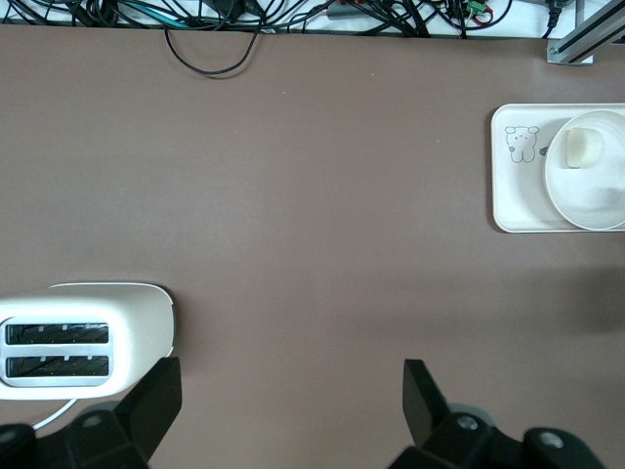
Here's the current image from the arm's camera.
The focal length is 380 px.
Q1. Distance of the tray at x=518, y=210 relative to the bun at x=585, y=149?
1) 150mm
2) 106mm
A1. 1)

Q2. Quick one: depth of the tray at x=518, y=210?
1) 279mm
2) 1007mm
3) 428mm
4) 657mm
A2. 4)

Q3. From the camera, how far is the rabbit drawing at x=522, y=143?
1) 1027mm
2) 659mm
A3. 2)

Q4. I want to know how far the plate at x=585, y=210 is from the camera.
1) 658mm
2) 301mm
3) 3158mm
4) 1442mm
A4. 1)

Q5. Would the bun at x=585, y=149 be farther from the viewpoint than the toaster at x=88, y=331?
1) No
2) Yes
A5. 2)

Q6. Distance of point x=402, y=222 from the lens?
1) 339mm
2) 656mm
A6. 2)

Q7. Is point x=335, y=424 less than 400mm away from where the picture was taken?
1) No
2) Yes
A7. 1)

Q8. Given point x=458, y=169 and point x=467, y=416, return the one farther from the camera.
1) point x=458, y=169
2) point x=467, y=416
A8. 1)

